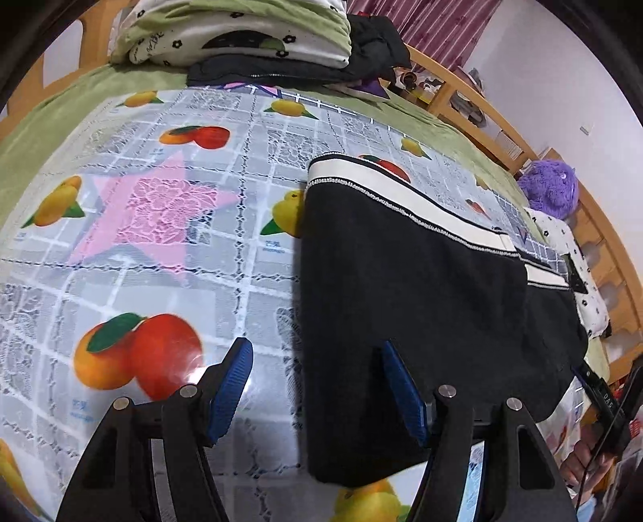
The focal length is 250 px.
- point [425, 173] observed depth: 14.7in
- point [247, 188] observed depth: 8.1in
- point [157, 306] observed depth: 5.0in
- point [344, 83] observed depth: 18.5in
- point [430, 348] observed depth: 5.4in
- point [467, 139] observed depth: 34.6in
